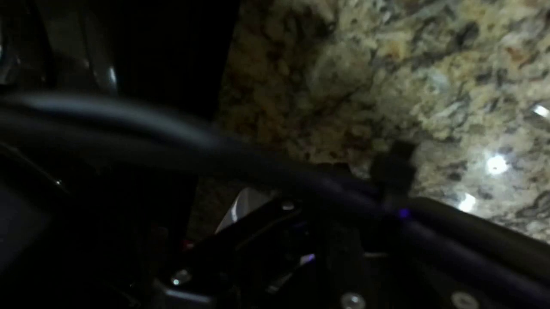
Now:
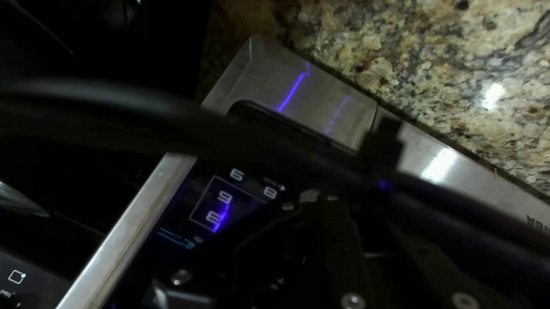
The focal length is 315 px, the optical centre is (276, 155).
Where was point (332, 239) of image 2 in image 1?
on the gripper
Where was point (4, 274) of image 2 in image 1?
out of view
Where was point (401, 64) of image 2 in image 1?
hidden
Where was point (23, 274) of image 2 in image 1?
out of view
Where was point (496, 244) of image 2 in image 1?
on the gripper
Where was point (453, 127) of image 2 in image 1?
hidden
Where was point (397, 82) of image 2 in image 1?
hidden
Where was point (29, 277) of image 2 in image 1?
out of view
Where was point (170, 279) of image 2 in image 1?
on the gripper
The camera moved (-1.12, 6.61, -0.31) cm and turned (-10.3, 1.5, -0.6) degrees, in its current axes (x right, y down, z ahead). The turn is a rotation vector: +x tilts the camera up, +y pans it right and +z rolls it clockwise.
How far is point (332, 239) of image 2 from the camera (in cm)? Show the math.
Match in image 1: it moves with the camera, so can't triangulate
Depth ≈ 9.4 cm
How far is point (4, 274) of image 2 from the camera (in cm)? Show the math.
Match in image 1: out of view, so can't triangulate
Depth ≈ 35.1 cm
